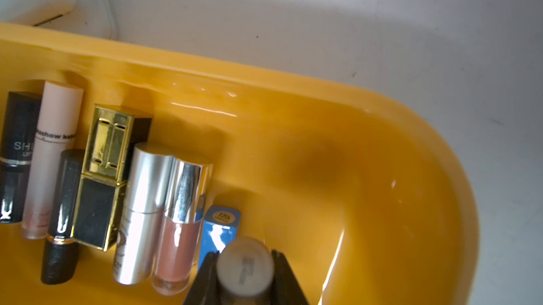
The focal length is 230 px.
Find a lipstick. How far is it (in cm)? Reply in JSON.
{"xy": [24, 102], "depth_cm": 12.8}
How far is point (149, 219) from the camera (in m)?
0.126
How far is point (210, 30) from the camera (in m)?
0.133
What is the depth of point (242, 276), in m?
0.074
